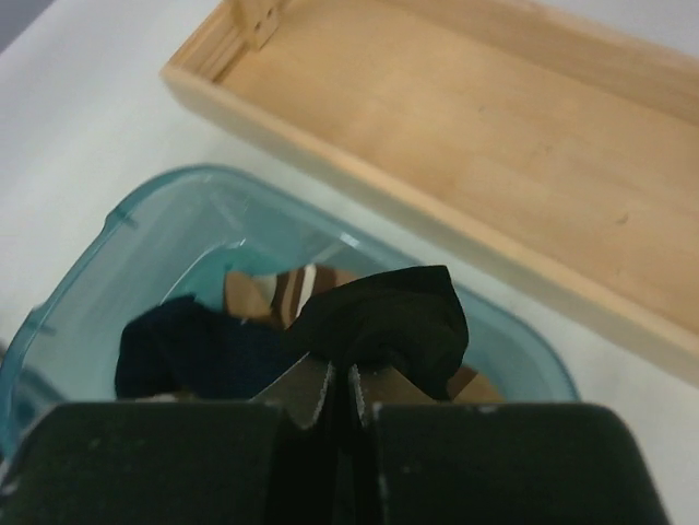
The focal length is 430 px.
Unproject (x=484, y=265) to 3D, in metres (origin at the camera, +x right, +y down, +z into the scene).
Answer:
(0.114, 0.001, 0.357)

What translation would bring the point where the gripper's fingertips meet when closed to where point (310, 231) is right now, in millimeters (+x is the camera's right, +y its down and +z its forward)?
(-26, -45, 171)

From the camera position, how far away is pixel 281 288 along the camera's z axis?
14.39 inches

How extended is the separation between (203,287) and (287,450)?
0.367 metres

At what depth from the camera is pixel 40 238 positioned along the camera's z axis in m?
0.423

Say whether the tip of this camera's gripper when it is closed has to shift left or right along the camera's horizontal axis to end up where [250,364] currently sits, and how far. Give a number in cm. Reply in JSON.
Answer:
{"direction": "left", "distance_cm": 7.1}

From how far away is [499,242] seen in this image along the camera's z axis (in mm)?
321

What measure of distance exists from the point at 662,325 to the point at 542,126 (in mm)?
207

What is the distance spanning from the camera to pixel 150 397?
30.4 centimetres

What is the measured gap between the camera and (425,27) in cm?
45.1

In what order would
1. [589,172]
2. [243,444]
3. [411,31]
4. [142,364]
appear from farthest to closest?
[411,31] > [589,172] > [142,364] > [243,444]

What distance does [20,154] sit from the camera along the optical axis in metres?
0.459

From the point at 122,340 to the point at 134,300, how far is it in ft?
0.271

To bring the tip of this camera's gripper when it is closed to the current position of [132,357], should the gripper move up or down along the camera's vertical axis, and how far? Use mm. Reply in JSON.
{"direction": "down", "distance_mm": 44}

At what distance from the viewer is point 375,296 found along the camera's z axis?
122 mm

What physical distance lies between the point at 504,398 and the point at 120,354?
10.96 inches

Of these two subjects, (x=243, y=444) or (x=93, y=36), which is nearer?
(x=243, y=444)

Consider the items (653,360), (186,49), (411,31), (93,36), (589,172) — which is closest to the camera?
(653,360)

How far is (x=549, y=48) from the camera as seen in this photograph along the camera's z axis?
40.3cm

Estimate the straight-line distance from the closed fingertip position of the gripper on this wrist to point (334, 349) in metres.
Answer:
0.041

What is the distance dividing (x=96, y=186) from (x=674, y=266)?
0.541 metres

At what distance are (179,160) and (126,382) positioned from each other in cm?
23.7

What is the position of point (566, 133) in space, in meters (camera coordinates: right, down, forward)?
(0.204, -0.121, 0.396)

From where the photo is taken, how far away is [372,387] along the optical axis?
8.4 cm

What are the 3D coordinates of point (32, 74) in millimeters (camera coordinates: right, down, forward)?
(-369, -221, 495)

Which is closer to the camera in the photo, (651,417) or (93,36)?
(651,417)

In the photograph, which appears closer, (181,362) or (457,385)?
(181,362)
